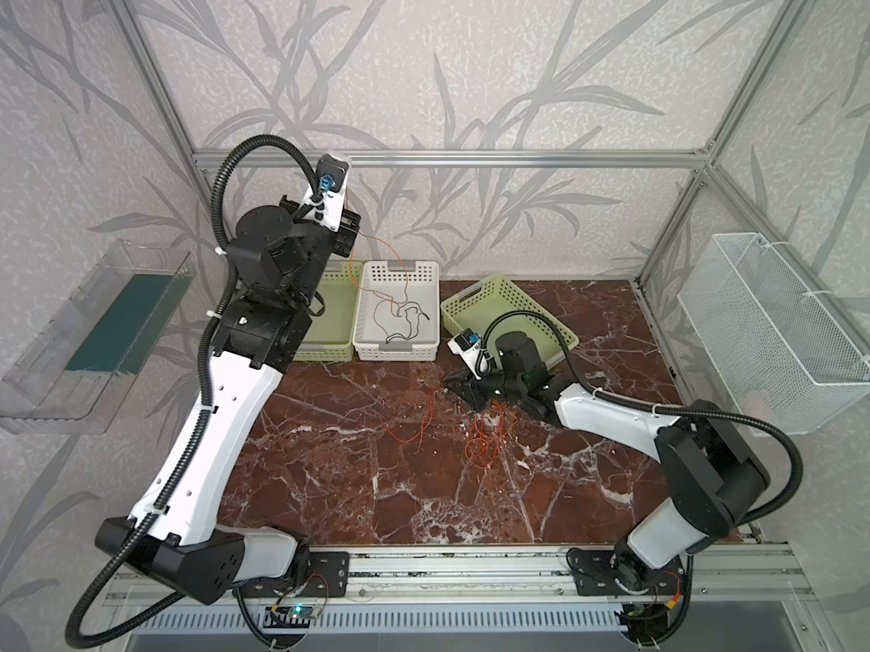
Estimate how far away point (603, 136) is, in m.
0.955
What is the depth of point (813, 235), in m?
0.740
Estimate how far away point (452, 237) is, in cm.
117.6
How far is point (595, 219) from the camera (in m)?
1.134
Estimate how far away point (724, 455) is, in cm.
49.1
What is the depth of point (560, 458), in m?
0.898
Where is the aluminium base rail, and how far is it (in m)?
(723, 575), 0.765 m
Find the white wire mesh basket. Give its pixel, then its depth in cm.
(796, 370), 62.4 cm
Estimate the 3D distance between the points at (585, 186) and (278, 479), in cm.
99.9
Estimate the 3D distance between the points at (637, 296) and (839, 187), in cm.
56.0
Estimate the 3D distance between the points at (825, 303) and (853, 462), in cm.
25.9
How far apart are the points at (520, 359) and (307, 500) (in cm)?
52.1
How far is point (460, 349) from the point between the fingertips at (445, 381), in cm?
11.5
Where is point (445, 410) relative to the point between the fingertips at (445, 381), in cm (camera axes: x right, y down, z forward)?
0.3, 8.2, 9.5
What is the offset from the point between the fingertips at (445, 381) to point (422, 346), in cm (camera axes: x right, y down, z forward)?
-5.1, -6.4, 12.2
